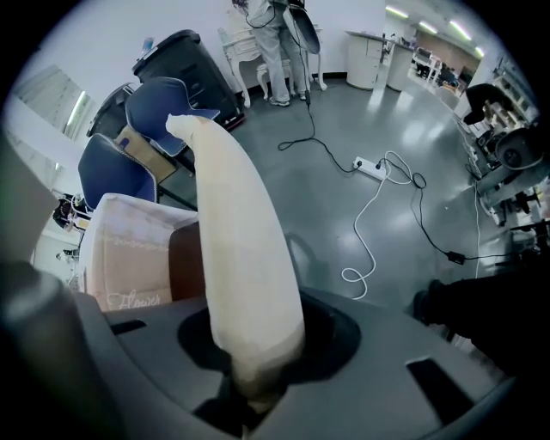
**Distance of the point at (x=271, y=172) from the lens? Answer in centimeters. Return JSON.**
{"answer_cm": 87.2}

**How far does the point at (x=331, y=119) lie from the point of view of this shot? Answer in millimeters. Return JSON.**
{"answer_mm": 934}

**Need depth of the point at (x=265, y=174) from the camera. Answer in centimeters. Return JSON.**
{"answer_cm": 87.4}

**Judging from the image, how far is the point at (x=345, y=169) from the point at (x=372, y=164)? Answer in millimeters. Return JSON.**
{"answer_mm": 204}

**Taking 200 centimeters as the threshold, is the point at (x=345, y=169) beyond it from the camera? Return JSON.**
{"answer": false}

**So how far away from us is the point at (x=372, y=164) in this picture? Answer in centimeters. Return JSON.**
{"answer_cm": 70.8}

